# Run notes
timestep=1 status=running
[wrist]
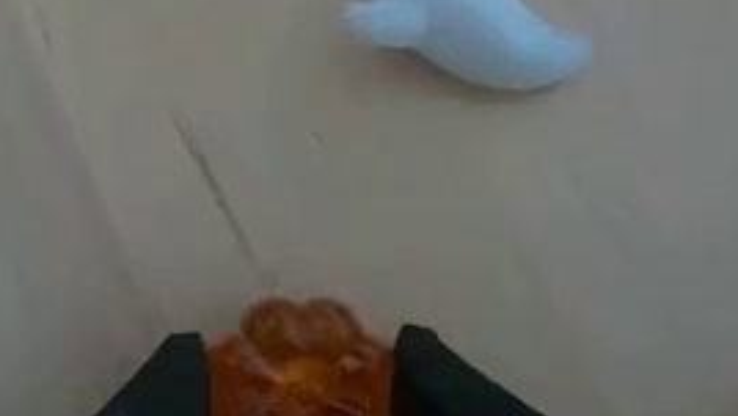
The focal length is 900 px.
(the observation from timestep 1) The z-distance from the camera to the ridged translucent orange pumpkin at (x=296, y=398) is 10.3 cm.
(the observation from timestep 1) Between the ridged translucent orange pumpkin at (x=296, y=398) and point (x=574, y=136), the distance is 5.3 cm.
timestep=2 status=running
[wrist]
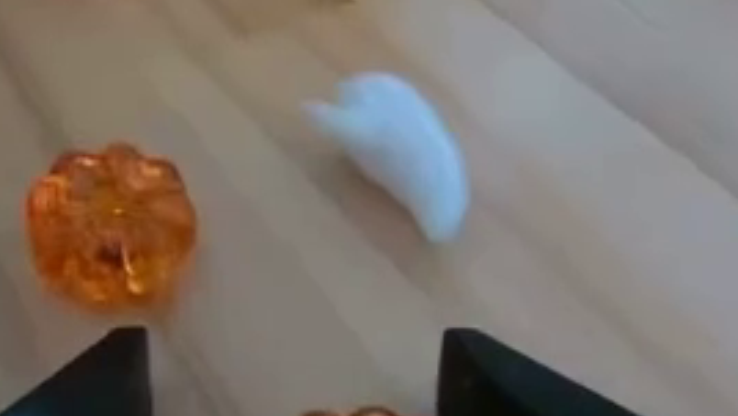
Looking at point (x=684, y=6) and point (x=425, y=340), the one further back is point (x=684, y=6).
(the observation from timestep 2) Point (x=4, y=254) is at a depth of 11.3 cm.
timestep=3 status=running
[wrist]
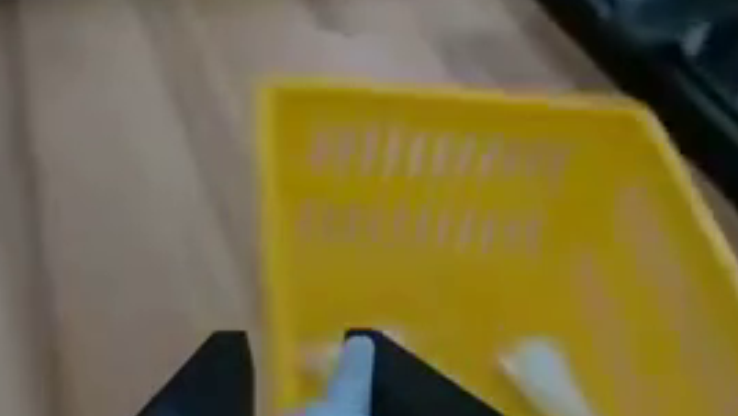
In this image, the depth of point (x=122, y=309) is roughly 24.8 cm.
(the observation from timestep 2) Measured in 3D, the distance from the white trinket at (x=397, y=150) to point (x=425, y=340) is 3.0 cm.
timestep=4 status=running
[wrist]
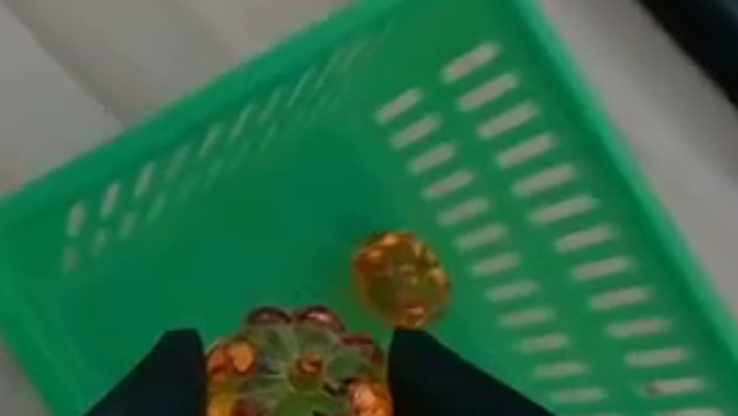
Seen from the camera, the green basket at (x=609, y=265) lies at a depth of 19.0 cm.
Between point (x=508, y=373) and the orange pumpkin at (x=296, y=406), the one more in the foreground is the orange pumpkin at (x=296, y=406).
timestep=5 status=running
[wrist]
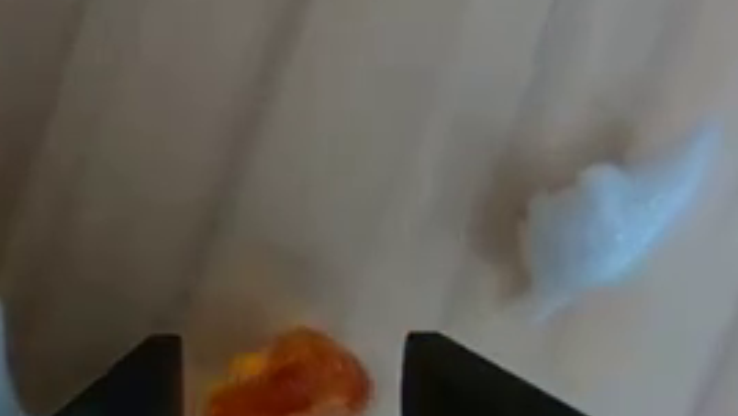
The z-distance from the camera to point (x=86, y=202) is 10.1 cm.
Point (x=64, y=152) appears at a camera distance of 9.9 cm.
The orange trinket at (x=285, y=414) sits 10.6 cm from the camera.
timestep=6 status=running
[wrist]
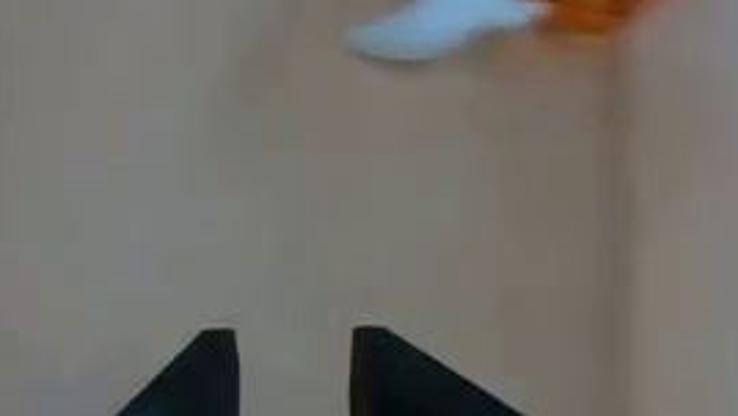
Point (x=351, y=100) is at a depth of 15.7 cm.
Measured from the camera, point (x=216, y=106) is 14.6 cm away.
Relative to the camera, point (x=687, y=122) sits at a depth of 18.2 cm.
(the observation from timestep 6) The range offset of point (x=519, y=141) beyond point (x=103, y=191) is 3.4 cm.
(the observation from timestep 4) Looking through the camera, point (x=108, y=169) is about 13.9 cm away.
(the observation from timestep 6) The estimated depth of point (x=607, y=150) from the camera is 17.1 cm.
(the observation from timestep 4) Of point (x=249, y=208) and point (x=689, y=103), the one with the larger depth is point (x=689, y=103).
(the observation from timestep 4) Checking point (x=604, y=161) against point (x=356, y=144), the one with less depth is point (x=604, y=161).
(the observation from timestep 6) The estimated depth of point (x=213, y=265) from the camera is 13.1 cm.
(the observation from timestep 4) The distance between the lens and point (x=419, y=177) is 21.1 cm.
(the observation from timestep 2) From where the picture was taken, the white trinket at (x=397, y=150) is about 13.3 cm away.
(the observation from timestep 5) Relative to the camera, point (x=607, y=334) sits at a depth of 15.0 cm.
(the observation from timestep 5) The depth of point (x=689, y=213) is 15.1 cm.
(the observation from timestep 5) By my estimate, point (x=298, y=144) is 11.4 cm from the camera.
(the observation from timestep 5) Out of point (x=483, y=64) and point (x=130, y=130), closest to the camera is point (x=130, y=130).
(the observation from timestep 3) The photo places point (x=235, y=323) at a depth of 25.5 cm.
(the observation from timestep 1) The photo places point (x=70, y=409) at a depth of 10.7 cm.
